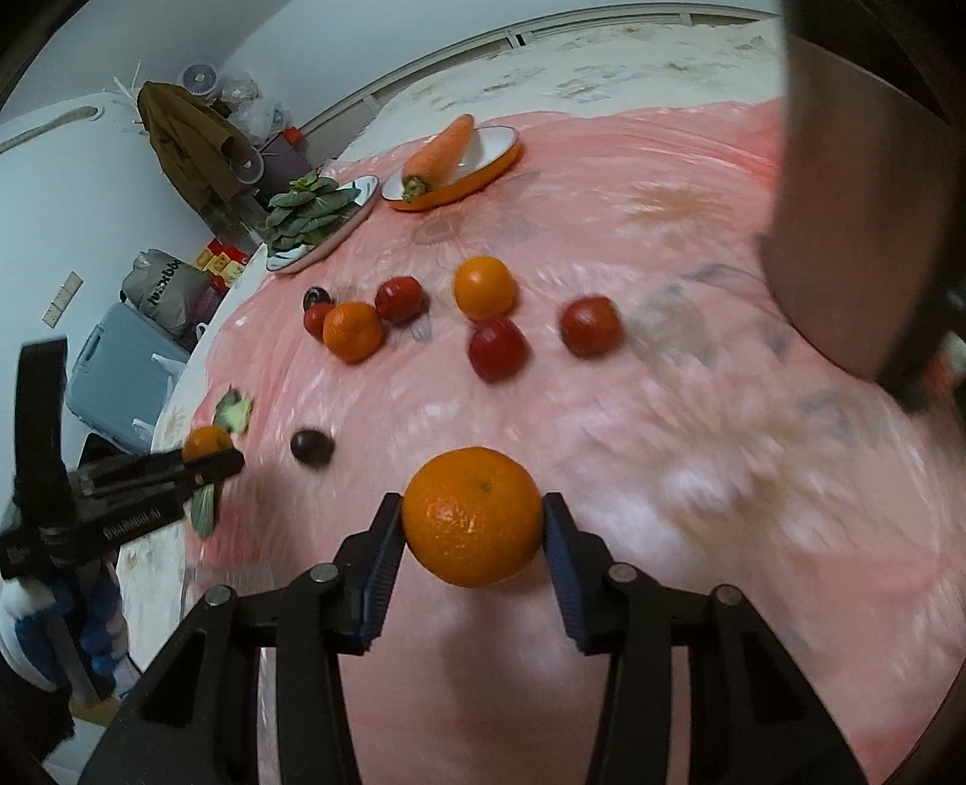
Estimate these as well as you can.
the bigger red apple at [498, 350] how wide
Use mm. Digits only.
31
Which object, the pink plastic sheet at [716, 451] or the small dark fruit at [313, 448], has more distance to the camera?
small dark fruit
